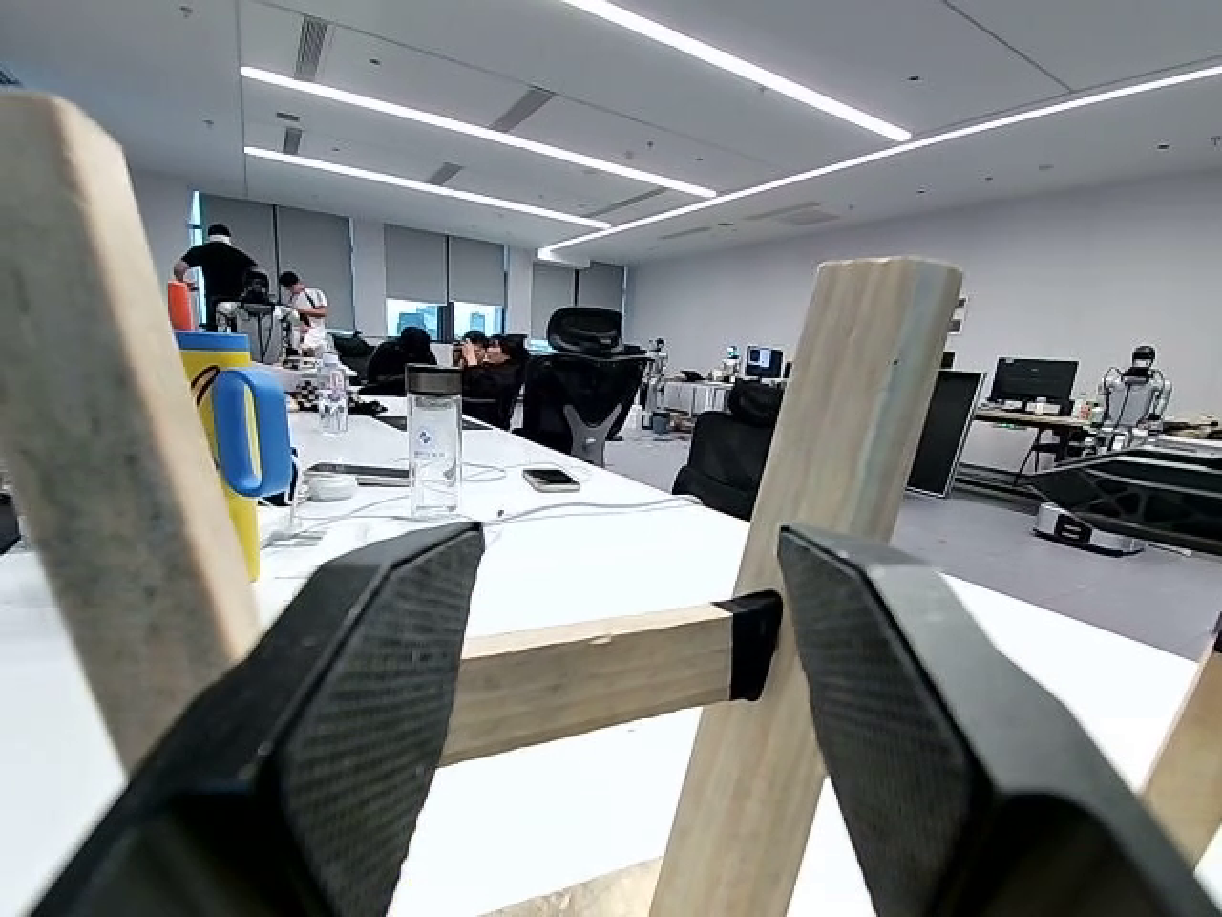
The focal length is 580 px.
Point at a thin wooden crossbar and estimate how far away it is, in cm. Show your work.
Location: (590, 669)
Opposite edges: (598, 621), (620, 724)
Size in the image = √((620 − 598)² + (724 − 621)²) = 105 px
True size ≈ 2.5 cm
Depth = focal length × true size ÷ size in the image = 580 × 2.5 ÷ 105 = 13.8 cm
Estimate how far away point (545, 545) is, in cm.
64.8
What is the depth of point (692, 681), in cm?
14.5
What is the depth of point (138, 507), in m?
0.082
